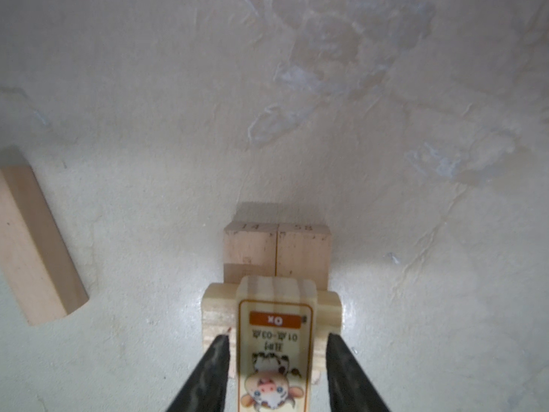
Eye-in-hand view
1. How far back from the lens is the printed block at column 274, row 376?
3.7 inches.
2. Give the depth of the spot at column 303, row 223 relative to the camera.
5.0 inches.
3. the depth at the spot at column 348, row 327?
5.3 inches.
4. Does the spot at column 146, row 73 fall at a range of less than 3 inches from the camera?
No.
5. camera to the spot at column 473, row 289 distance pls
5.0 inches.
